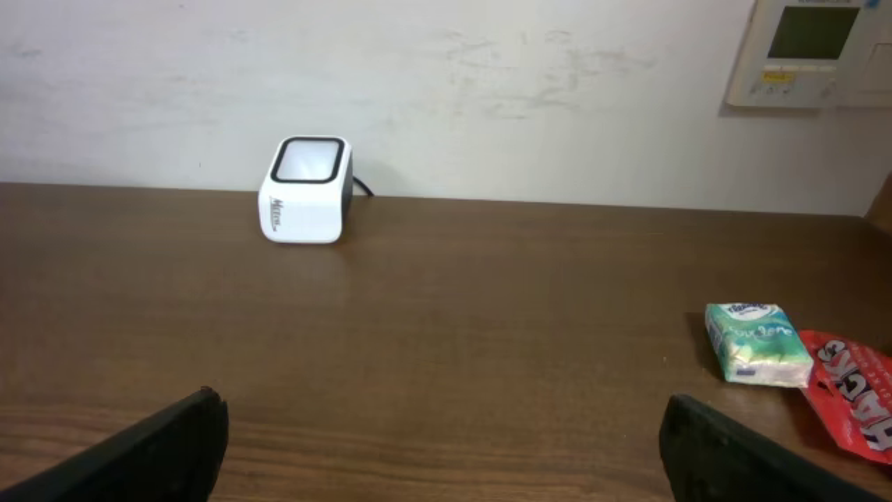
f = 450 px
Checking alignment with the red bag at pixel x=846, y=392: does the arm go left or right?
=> That's right.
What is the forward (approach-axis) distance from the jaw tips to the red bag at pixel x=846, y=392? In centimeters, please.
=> The red bag at pixel x=846, y=392 is 16.1 centimeters ahead.
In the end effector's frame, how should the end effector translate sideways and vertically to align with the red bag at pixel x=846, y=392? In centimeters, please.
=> It's 26.7 centimeters to the right and 13.8 centimeters down.
